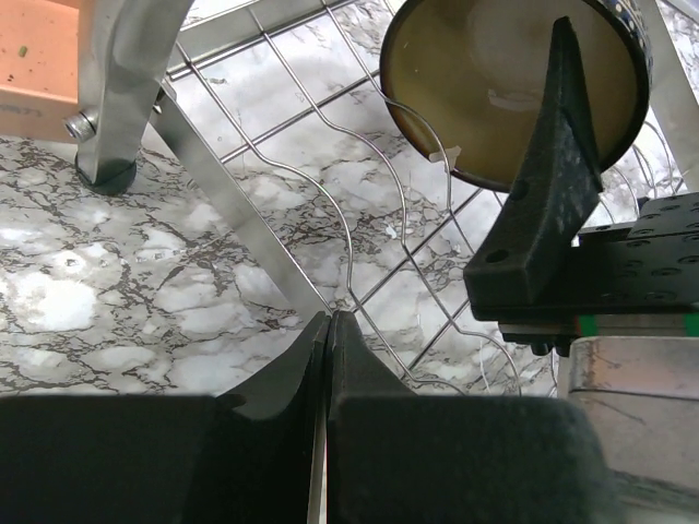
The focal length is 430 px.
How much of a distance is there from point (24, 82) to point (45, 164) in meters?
0.036

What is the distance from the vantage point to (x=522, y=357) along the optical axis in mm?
314

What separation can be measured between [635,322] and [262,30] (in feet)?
0.747

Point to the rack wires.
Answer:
(350, 235)

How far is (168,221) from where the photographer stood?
0.199m

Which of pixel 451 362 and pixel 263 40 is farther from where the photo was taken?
pixel 451 362

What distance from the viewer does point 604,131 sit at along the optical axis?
172 mm

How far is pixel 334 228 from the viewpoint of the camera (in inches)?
9.61

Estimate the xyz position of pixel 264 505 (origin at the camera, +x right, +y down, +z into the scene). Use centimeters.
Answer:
(-1.1, 2.9, 5.2)

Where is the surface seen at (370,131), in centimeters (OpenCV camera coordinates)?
(1.1, -8.4, 26.5)

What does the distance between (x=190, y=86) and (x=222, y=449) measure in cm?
21.6

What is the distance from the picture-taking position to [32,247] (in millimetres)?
171

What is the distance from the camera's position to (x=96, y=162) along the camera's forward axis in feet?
0.509

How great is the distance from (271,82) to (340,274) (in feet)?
0.368

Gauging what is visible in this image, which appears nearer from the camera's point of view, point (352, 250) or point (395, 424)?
point (395, 424)

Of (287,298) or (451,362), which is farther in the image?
(451,362)

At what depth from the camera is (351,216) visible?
25.1 centimetres

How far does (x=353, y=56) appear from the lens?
26.4cm
